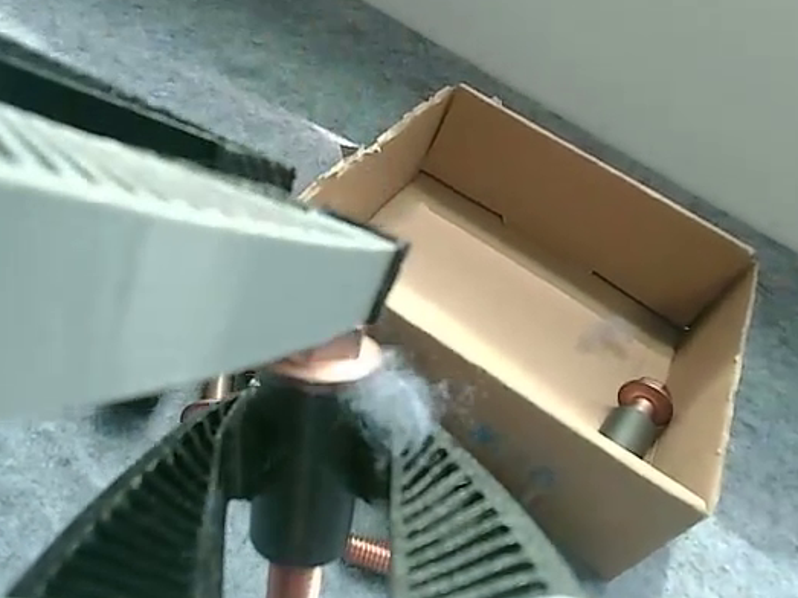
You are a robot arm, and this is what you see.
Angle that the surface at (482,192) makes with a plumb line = 2 deg
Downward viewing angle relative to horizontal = 43 deg
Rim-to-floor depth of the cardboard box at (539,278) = 5.0 centimetres
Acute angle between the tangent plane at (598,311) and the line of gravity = 89 deg
